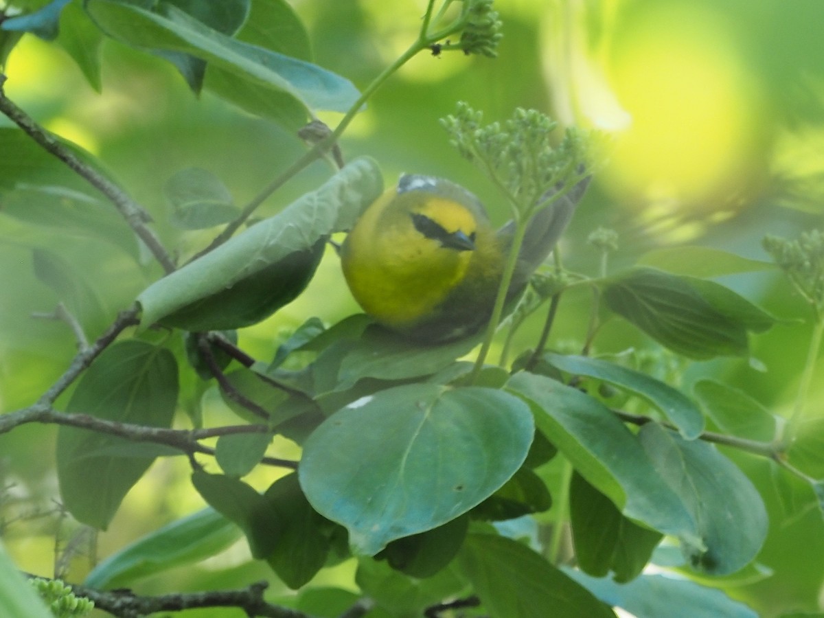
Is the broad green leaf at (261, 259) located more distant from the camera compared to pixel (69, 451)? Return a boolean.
false
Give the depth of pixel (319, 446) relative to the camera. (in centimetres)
about 35.4 centimetres
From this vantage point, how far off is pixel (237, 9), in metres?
about 0.412 metres
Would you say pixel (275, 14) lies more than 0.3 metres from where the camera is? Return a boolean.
true
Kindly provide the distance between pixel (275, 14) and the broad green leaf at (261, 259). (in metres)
about 0.136 metres
